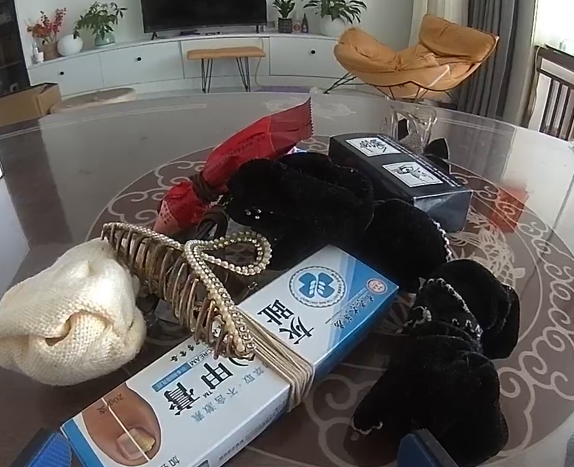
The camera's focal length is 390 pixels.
range the spot at (13, 118) to the white-and-blue cream box at (235, 369) - 2970 mm
farther target (the white-and-blue cream box at (235, 369), the spot at (112, 84)) - the spot at (112, 84)
camera depth of the spot at (201, 46) - 2473 mm
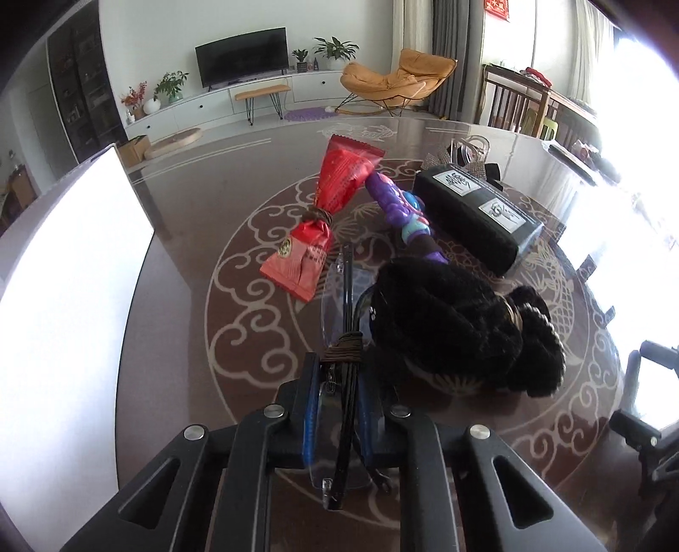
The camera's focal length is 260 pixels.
range the purple toy at (403, 212) to the black box at (475, 212) - 55 mm
farther target (the purple toy at (403, 212), the black fuzzy pouch at (458, 327)) - the purple toy
camera depth of the black box at (475, 212) - 157 mm
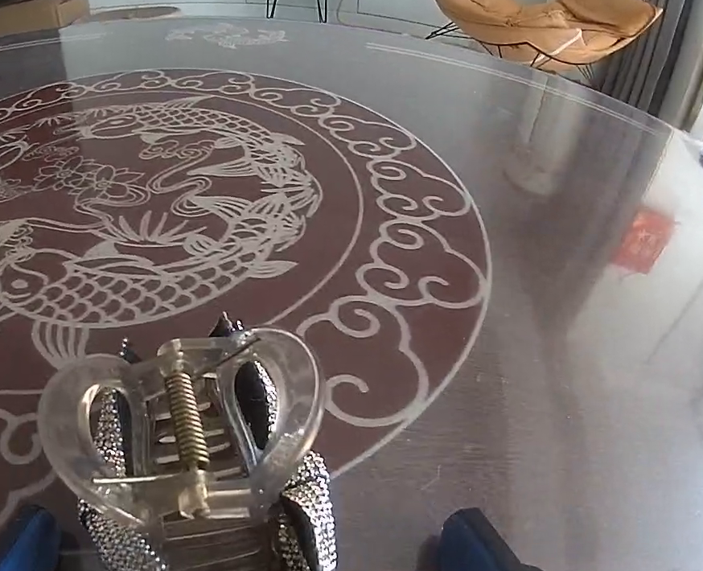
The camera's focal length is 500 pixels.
range the spot at (229, 280) to the spot at (583, 18) - 2252 mm
farther target (the spot at (229, 280), the spot at (583, 18)) - the spot at (583, 18)
camera depth of the spot at (619, 244) - 239 mm
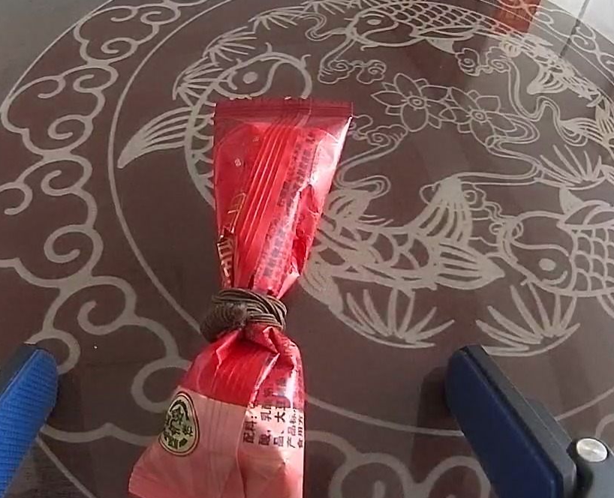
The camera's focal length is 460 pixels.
range the spot at (209, 190) to the red snack packet at (272, 199) - 40 mm
farther target (the spot at (490, 159), the red snack packet at (272, 199)) - the spot at (490, 159)
camera depth of the spot at (331, 229) - 140 mm
